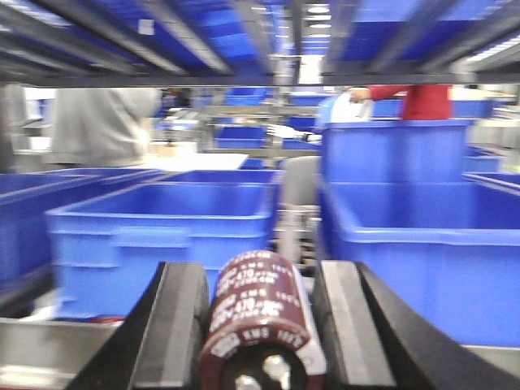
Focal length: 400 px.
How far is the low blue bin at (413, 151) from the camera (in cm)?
91.5
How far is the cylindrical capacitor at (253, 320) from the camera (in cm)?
9.7
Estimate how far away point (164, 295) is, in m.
0.101
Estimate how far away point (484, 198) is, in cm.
82.5
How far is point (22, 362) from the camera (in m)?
0.598
